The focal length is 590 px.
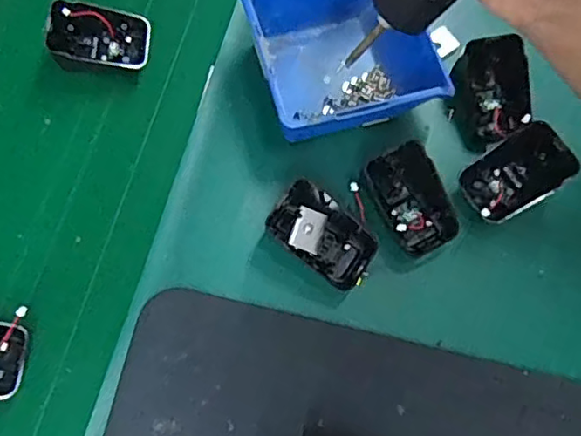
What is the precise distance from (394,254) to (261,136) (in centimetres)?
12.3

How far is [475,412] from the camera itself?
0.379 m

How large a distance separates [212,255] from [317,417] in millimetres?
119

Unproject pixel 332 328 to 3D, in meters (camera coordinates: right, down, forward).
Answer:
(0.027, 0.070, 0.385)

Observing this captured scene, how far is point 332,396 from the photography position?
1.224 ft

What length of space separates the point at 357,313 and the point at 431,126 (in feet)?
0.485

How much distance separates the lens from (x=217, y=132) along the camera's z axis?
0.412 metres

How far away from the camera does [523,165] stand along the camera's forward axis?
410mm

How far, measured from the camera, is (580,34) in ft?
0.891

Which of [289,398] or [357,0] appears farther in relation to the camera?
[357,0]

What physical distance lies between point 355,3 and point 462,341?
0.247 meters

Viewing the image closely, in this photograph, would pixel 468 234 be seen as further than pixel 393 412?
Yes

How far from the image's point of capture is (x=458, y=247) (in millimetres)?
410

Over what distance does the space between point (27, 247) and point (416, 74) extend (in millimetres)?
290

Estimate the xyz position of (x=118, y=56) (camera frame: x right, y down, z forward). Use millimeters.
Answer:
(-125, -118, 418)

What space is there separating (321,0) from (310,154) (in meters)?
0.111

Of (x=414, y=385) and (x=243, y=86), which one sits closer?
(x=414, y=385)

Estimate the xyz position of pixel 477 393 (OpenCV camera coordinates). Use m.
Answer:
(0.116, 0.108, 0.382)

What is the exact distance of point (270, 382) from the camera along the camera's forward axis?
0.371m

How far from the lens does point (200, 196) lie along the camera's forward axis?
1.308 ft

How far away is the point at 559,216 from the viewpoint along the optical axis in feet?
1.404
